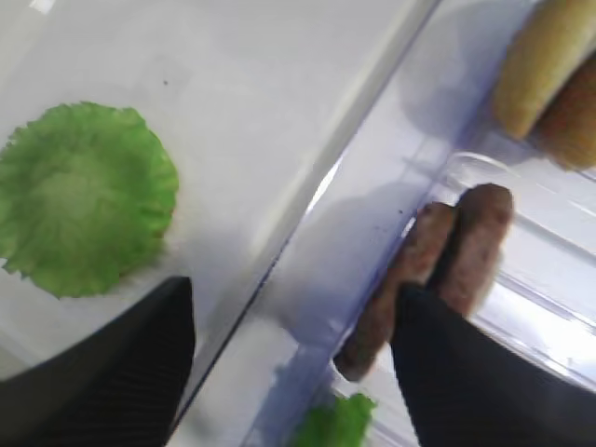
measured depth of the surface at column 237, row 319 (centimeters):
27.3
the surface at column 372, row 121 camera distance (centimeters):
27.8
range the surface at column 206, row 146 to the surface at column 372, row 121 (centimeters):
10.4
camera-to-surface at column 338, row 111 distance (centimeters):
27.9
Euclidean distance the surface at column 215, row 194 to the surface at column 210, row 135 (centimeters):
3.7
the surface at column 210, row 135 camera range (centimeters):
28.5
